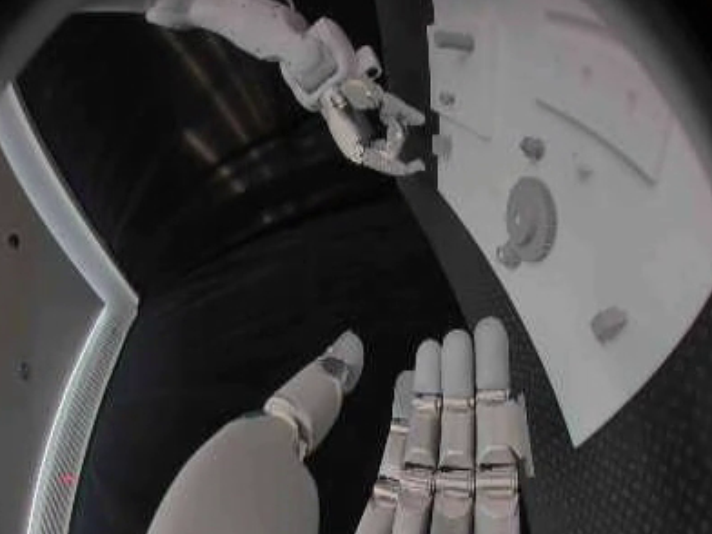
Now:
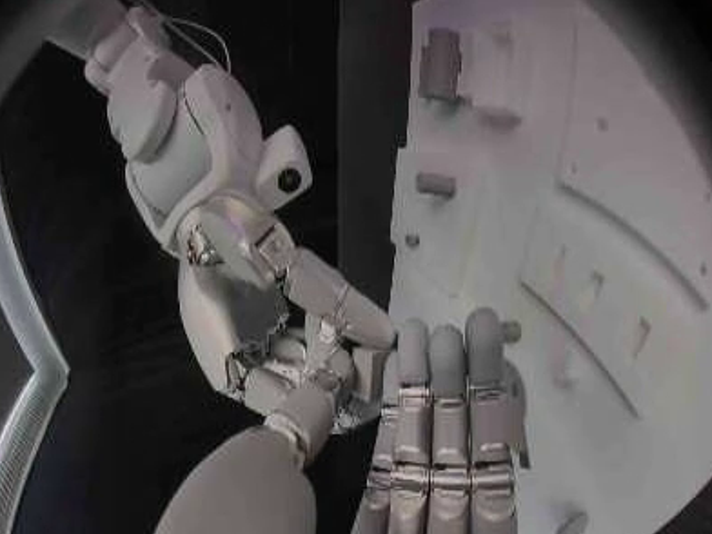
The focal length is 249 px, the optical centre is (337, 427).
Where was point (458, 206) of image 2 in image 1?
[478, 55]
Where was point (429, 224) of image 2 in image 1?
[459, 78]
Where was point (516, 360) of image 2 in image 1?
[544, 177]
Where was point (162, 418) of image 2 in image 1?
[228, 321]
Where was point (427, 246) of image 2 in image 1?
[460, 99]
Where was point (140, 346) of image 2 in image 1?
[204, 263]
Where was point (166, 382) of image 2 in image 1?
[231, 289]
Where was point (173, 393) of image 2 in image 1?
[238, 298]
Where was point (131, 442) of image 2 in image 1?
[200, 345]
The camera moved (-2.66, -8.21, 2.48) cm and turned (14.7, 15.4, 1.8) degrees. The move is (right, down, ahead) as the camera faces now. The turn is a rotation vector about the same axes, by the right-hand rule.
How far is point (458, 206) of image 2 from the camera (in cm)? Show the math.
Match in image 1: (478, 55)
Lens distortion: too large to triangulate
Estimated depth ≈ 17.3 cm
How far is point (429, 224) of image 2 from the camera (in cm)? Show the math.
Match in image 1: (459, 78)
Lens distortion: too large to triangulate
Estimated depth ≈ 21.8 cm
